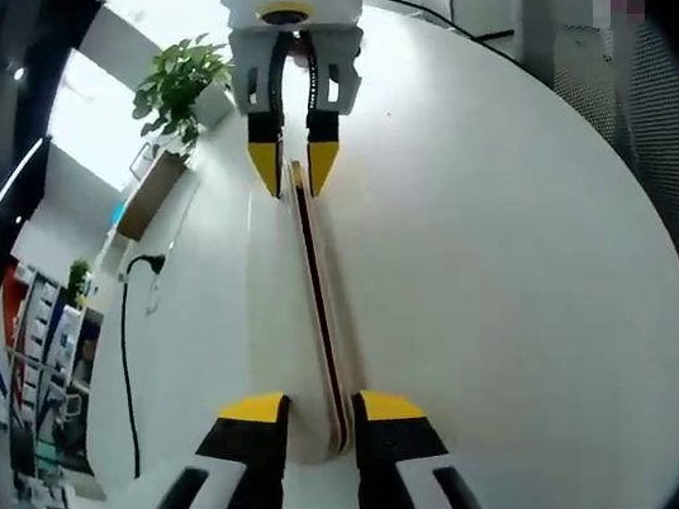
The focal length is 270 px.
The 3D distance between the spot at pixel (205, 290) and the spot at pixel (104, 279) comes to 118.4 inches.
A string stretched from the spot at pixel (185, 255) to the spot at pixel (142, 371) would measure 7.7 inches.
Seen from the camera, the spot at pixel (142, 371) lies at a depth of 11.5 inches.
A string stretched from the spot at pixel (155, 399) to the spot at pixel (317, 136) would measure 13.6 inches.
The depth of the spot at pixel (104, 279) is 81.6 inches.
